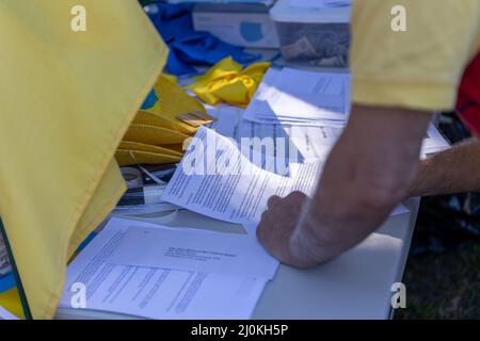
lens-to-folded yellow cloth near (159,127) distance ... 1.48 m
